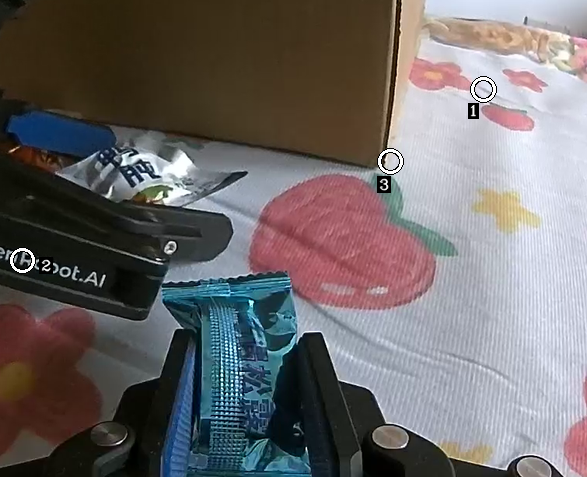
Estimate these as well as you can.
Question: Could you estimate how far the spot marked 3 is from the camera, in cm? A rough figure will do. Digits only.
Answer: 23

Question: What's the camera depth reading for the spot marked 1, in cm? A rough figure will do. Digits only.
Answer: 29

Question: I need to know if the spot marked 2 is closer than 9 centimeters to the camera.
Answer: No.

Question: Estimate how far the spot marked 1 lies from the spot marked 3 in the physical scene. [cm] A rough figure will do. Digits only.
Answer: 12

